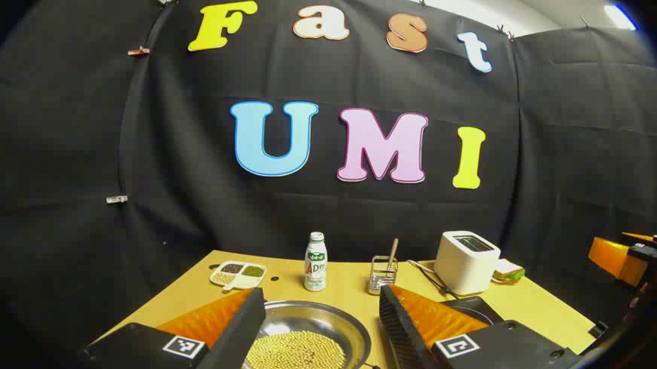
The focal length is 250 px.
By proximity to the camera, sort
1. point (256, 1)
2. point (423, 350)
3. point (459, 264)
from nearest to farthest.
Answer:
point (423, 350), point (459, 264), point (256, 1)

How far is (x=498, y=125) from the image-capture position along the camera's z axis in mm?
974

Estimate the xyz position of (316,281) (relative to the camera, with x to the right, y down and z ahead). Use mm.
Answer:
(-32, 324, 654)

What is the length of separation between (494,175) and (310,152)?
0.89 m

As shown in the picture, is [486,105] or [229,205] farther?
[486,105]

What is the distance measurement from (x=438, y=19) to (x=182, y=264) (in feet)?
5.97

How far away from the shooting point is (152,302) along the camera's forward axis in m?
0.45

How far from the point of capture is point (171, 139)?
2.546 feet

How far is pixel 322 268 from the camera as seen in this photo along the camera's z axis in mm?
653

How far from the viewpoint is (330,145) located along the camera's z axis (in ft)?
2.92

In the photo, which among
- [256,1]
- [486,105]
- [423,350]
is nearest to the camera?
[423,350]

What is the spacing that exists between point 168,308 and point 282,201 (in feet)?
1.93

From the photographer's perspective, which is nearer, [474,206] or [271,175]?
[271,175]

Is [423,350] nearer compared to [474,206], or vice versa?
[423,350]

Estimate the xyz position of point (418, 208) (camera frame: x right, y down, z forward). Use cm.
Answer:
(37.4, 11.4, 94.7)

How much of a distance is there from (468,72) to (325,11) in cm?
76.3

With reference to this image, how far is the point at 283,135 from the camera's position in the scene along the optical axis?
0.85m

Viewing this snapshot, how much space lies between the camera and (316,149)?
88.8cm

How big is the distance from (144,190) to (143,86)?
1.680 feet

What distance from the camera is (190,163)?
2.625ft

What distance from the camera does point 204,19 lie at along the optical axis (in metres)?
0.73

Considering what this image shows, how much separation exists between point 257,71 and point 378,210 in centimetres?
77.7

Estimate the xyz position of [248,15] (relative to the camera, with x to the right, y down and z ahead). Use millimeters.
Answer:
(-348, -850, 775)
